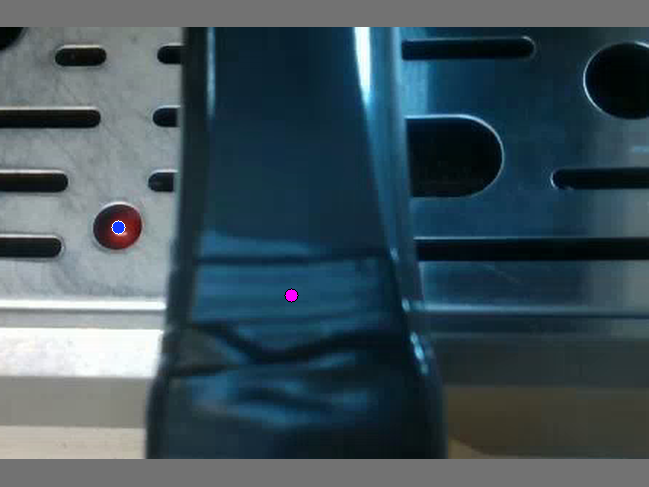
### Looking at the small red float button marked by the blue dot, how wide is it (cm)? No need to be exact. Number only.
1

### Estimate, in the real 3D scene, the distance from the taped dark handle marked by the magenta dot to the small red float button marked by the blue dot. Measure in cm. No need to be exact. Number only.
11

